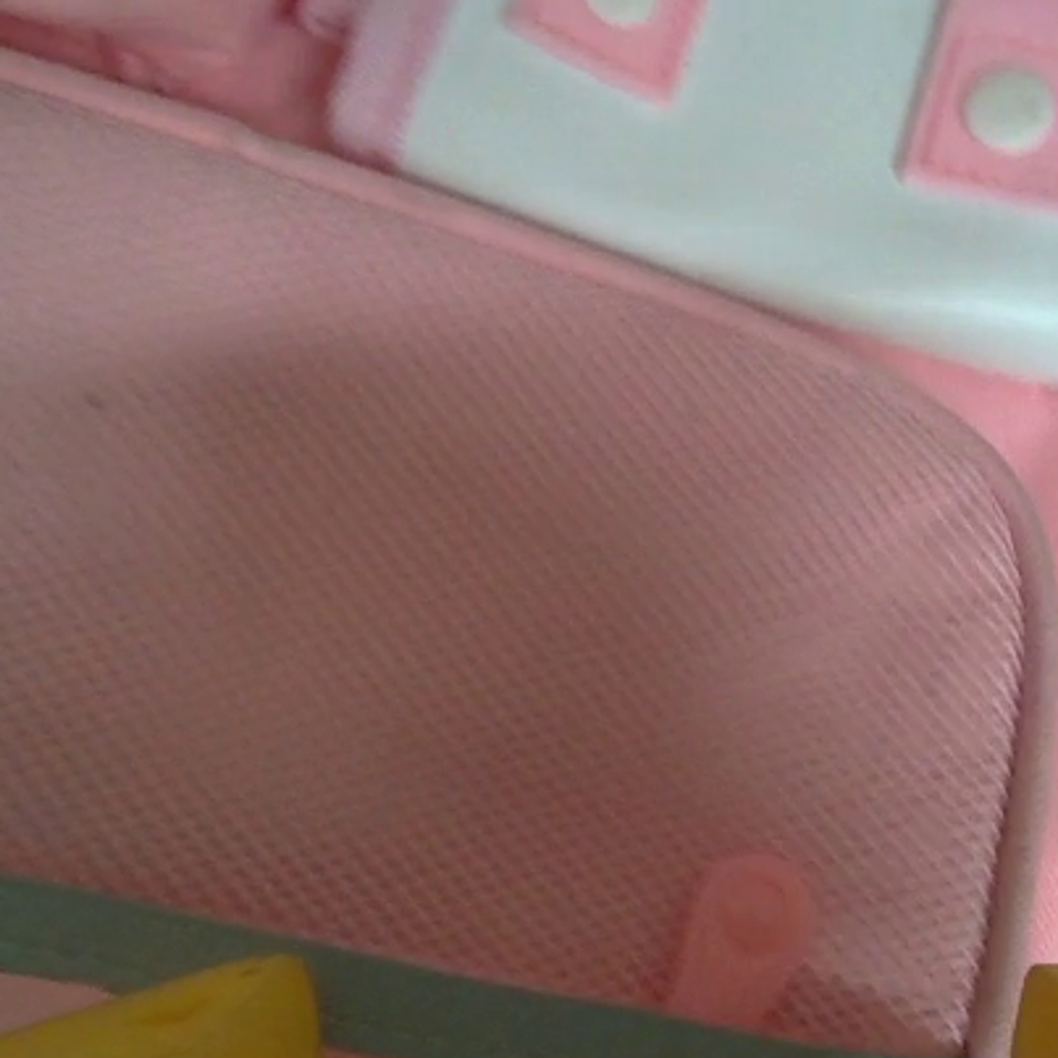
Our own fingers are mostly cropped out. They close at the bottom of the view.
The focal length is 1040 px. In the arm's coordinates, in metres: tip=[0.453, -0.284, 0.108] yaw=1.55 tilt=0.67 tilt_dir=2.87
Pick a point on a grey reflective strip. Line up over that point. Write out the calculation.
Grey reflective strip: pixel (476, 1038)
Spot straight below the gripper: (626, 979)
Offset right in the image ≈ -0.016 m
Offset up in the image ≈ -0.004 m
Image right, in the arm's axes = (cos(yaw), sin(yaw)) = (cos(1.55), sin(1.55)) = (0.021, 1.000)
Image up, in the arm's axes = (-sin(yaw), cos(yaw)) = (-1.000, 0.021)
Move = offset right · image right + offset up · image up = -0.016 · (0.021, 1.000) + (-0.004) · (-1.000, 0.021) = (0.004, -0.016) m
Goal = tip + move = (0.453, -0.284) + (0.004, -0.016) = (0.457, -0.300) m
Distance to move = √(0.004² + (-0.016)²) = 0.016 m
Lined up before moving (within 0.02 m)? 0.016 < 0.02, so yes
